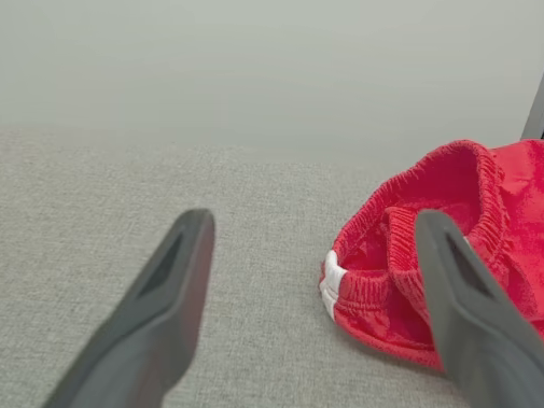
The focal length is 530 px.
Guess how far pixel <418, 6> is from the lens. Use cm. Return JSON.
Answer: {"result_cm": 64}
If I'm looking through this camera, how far away is the waistband seen at <438, 194>? Use cm. Return JSON.
Answer: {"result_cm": 28}
Between pixel <465, 360> and pixel <543, 227>, which is nearer the lens? Return JSON.
Answer: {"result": "pixel <465, 360>"}
Which is the more distant of pixel <539, 393> and pixel <7, 97>? Return JSON.
Answer: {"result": "pixel <7, 97>"}
which of pixel <105, 190> and pixel <69, 14> does the camera see from farther away
Return JSON.
Answer: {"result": "pixel <69, 14>"}
